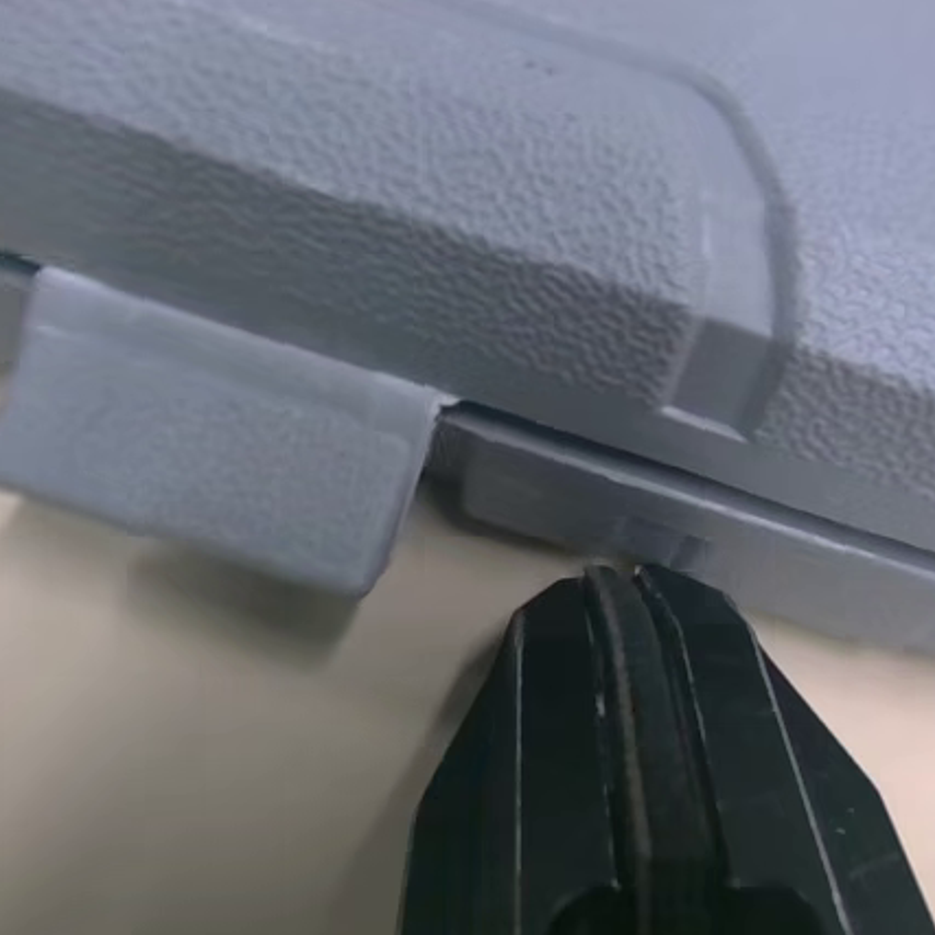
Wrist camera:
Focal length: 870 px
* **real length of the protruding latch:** 0.034 m.
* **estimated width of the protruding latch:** 0.018 m.
